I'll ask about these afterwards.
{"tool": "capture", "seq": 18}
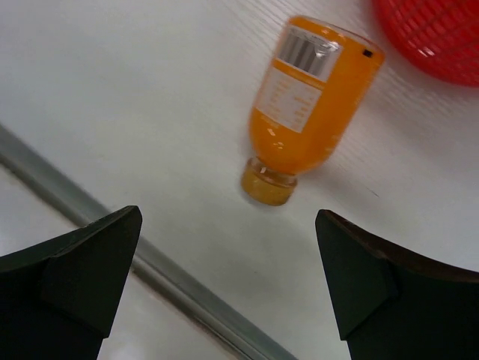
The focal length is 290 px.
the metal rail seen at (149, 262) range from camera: 268 mm.
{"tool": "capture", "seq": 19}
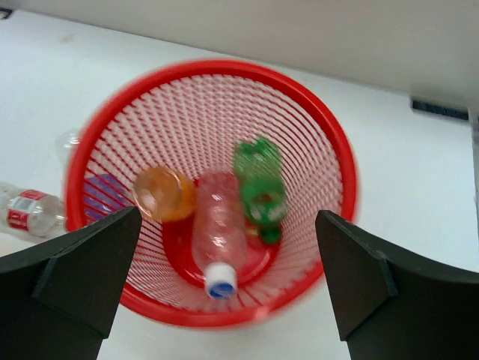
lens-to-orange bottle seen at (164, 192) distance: 337 mm.
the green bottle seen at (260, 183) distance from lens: 366 mm.
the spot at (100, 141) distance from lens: 279 mm.
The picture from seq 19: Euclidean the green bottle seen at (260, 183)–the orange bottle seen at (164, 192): 115 mm.
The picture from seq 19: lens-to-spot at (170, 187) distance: 338 mm.
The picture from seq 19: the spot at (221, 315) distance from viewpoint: 217 mm.
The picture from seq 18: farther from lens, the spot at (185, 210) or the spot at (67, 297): The spot at (185, 210).
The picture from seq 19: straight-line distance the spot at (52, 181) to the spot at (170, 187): 283 mm.
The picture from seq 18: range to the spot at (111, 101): 251 mm.
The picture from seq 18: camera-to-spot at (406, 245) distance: 234 mm.
